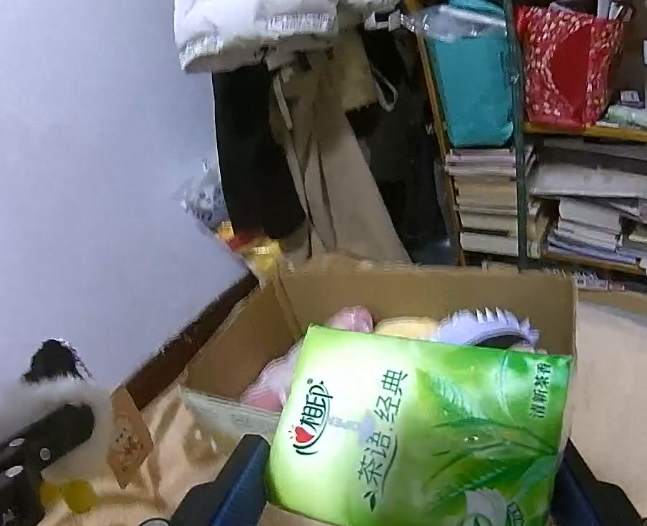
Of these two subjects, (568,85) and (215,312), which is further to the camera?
(215,312)

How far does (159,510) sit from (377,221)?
2.854ft

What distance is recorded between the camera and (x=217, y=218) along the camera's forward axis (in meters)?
1.135

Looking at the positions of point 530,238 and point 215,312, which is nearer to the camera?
point 530,238

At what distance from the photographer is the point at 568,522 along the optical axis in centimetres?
7.2

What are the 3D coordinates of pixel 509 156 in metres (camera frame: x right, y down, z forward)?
(0.387, -0.240, 0.869)

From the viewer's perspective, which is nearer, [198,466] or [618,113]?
[198,466]

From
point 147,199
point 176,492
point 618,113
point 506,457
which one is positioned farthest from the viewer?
point 147,199

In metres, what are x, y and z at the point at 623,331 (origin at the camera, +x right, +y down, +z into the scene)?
(0.277, 0.058, 0.339)

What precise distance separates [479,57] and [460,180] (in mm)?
312

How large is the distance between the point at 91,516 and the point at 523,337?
0.446m

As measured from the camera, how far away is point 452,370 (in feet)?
0.319

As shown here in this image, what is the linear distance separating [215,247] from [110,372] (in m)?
0.480

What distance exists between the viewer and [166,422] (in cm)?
44.6

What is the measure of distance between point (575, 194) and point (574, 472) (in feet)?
3.047

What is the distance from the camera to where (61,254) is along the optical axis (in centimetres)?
99.9

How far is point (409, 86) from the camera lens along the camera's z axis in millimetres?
1062

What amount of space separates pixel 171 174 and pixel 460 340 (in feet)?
3.551

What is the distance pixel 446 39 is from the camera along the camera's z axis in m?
0.763

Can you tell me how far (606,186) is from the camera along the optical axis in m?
0.801

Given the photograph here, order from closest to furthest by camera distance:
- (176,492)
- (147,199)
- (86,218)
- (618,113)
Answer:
(176,492) → (618,113) → (86,218) → (147,199)

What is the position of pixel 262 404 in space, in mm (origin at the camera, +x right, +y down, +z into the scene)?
(-42, 91, 276)

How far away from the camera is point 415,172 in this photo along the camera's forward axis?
1136 mm
